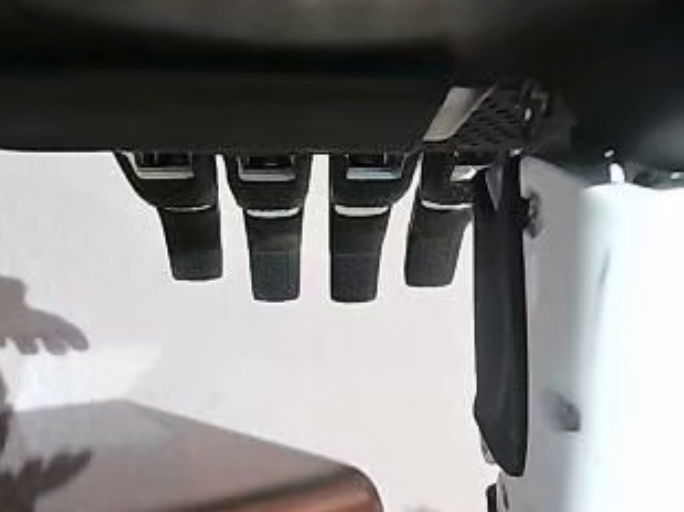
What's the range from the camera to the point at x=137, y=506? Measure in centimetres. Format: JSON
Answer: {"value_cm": 32.6}
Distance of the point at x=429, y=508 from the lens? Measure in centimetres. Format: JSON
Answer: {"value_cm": 90.4}
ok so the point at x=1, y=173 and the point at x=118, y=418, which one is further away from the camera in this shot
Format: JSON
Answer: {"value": "point at x=1, y=173"}
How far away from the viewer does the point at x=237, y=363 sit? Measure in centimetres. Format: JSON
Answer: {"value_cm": 77.2}
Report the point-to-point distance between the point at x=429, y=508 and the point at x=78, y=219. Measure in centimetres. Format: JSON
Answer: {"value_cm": 56.7}
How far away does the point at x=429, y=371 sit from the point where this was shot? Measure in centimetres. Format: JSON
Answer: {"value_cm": 94.8}
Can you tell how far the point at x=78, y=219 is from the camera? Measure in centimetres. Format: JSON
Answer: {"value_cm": 68.8}
